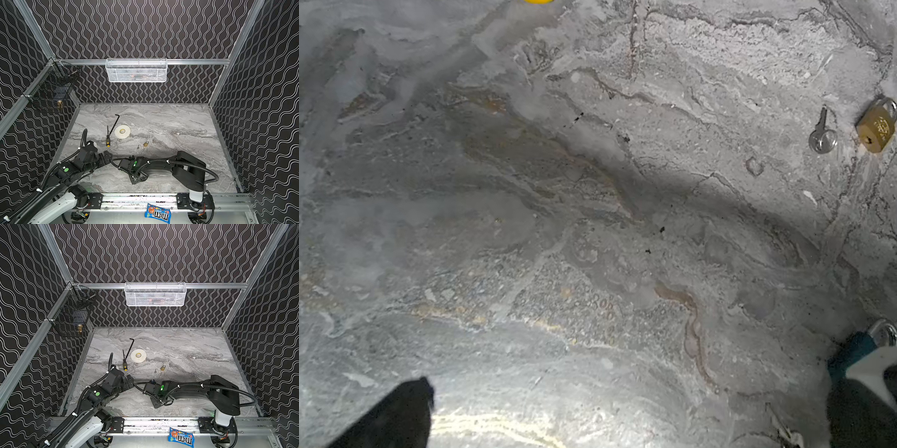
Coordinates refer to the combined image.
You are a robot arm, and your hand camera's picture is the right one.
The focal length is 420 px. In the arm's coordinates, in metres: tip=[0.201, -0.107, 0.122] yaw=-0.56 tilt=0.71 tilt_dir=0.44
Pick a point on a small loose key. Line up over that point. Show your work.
Small loose key: at (823, 136)
Where the gripper would land: (526, 314)
Error right in the image ≈ 0.200 m
Error up in the image ≈ 0.095 m
Image right, in the arm's axes = (cos(yaw), sin(yaw)) = (cos(-0.56), sin(-0.56)) = (0.847, -0.531)
Image up, in the arm's axes = (-sin(yaw), cos(yaw)) = (0.531, 0.847)
Move = error right × image right + error up × image up = 0.200 × (0.847, -0.531) + 0.095 × (0.531, 0.847) = (0.220, -0.026) m
New position = tip + move = (0.201, -0.107) + (0.220, -0.026) = (0.421, -0.133) m
Distance to move = √(0.220² + (-0.026)²) = 0.222 m
Lined up before moving (within 0.02 m)? 0.222 ≥ 0.02, so no
